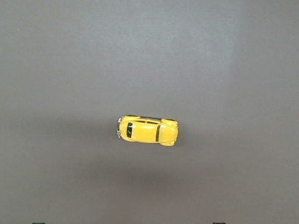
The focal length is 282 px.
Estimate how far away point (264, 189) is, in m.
0.54
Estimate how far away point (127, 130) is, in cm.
48.9
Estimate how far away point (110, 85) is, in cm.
50.7
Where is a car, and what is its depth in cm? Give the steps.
Position in the image: (147, 131)
Opposite edges: (117, 126), (178, 133)
Apparent size = √((178 - 117)² + (133 - 126)²) = 61 px
Actual size ≈ 10.8 cm
Depth = focal length · actual size / apparent size = 282 · 10.8 / 61 = 49.9 cm
